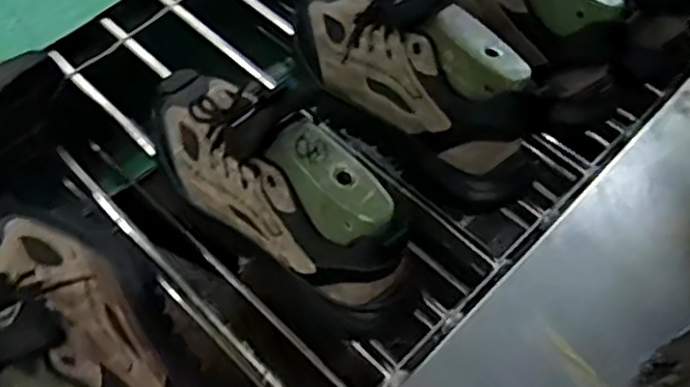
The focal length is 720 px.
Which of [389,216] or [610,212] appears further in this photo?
[610,212]

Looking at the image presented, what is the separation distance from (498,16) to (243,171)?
293 millimetres

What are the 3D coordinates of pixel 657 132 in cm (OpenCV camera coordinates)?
(28.8, -5.8, 71.1)

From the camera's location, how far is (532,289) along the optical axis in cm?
60.8

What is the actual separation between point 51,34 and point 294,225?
0.418 m

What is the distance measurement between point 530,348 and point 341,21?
346mm

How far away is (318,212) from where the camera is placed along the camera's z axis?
20.69 inches

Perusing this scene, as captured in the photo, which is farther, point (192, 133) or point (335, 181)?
point (192, 133)

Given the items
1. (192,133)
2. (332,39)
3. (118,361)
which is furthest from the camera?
(332,39)

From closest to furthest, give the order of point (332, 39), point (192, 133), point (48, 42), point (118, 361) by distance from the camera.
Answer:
1. point (118, 361)
2. point (192, 133)
3. point (332, 39)
4. point (48, 42)

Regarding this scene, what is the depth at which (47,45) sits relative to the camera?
2.485 ft

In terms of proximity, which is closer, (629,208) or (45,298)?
(45,298)

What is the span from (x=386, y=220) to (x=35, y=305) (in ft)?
0.804

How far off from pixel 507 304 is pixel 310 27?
1.050ft

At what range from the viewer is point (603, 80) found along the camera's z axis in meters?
0.683

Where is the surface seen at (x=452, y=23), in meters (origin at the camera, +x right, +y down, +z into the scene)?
(0.086, -0.140, 0.598)

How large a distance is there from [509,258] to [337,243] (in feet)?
0.635

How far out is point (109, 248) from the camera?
0.563 meters

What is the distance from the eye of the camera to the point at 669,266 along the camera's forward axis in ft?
2.209

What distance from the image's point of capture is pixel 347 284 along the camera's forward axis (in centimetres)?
54.2

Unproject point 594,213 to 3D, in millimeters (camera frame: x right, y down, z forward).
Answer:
(213, 16, 654)

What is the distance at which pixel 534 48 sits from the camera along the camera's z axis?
0.676m

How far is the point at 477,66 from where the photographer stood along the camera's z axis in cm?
59.0
